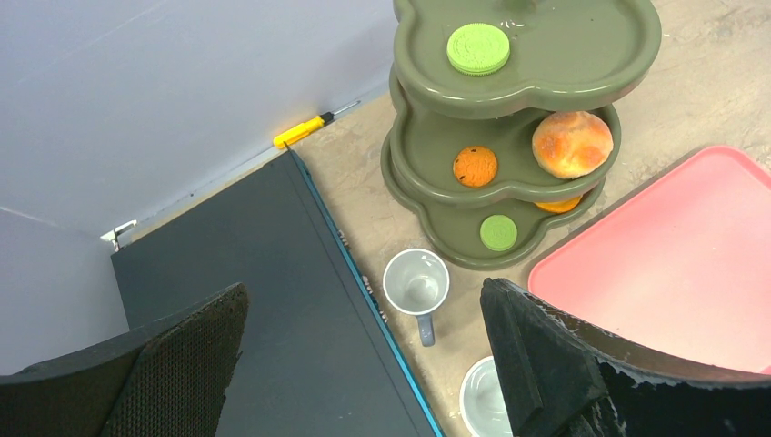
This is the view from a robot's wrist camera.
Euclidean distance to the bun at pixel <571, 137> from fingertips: 0.266 m
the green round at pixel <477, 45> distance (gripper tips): 0.209 m
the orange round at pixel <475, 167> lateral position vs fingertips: right 0.087 m
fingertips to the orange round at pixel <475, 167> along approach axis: 0.204 m
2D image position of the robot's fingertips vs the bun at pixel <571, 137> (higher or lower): lower
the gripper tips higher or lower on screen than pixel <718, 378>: higher
